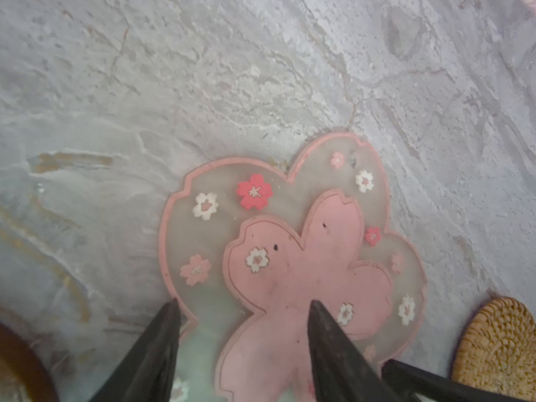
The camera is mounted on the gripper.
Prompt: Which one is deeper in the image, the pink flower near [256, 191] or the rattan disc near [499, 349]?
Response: the rattan disc

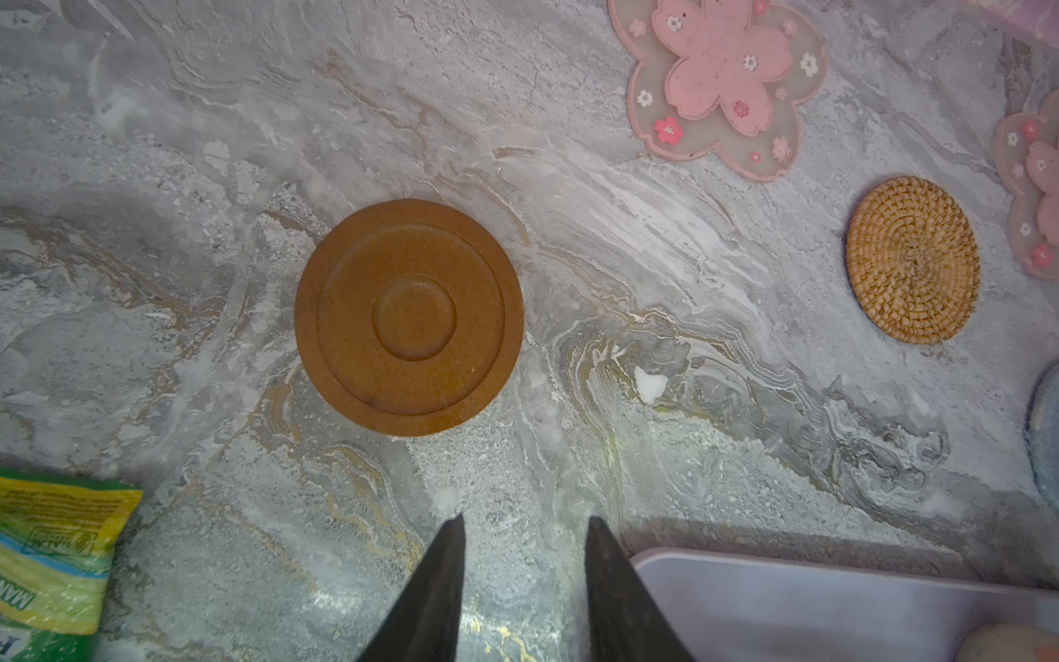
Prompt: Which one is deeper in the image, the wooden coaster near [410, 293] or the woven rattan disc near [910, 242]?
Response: the woven rattan disc

